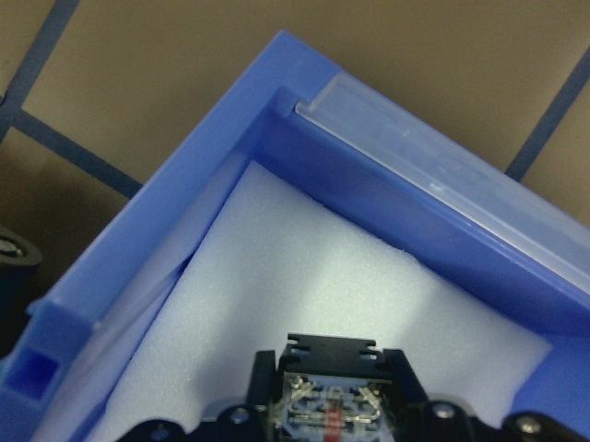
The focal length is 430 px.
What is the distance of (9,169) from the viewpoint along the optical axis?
8.41 inches

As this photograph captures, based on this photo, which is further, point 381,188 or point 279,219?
point 279,219

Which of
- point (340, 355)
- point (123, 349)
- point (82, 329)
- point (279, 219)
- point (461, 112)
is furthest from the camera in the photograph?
point (461, 112)

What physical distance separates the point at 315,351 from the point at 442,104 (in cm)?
14.4

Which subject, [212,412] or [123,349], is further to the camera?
[212,412]

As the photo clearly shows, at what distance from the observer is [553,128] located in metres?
0.23

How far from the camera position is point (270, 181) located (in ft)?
0.65

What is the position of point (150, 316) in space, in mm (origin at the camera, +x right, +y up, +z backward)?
(-66, -43, -194)

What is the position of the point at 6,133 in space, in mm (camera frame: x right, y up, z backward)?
(-144, 43, -212)

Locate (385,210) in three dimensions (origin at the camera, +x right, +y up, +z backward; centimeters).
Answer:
(3.7, 0.5, -18.1)

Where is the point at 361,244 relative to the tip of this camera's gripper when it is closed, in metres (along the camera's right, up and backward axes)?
(0.019, 0.047, -0.043)

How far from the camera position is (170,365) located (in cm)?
20.3

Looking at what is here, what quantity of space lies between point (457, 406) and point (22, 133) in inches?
8.83

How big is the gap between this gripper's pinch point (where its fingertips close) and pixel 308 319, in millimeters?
46

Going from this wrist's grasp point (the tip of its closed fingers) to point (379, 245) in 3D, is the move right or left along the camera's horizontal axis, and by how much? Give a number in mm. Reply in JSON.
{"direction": "right", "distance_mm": 27}

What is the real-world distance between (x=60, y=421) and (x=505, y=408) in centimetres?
19.8

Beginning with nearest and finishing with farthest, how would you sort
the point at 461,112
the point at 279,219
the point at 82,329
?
1. the point at 82,329
2. the point at 279,219
3. the point at 461,112

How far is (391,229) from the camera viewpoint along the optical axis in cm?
19.3

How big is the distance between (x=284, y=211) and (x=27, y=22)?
0.507ft

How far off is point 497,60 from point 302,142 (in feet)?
0.41

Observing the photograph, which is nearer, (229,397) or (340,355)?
(340,355)

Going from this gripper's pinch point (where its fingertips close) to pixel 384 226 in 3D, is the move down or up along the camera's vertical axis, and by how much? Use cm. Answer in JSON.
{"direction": "up", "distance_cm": 5.5}

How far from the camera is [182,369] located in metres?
0.20

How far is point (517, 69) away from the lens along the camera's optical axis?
221 millimetres

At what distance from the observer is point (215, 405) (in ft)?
0.67

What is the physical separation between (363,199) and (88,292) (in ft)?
0.39

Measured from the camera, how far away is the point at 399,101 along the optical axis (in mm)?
220
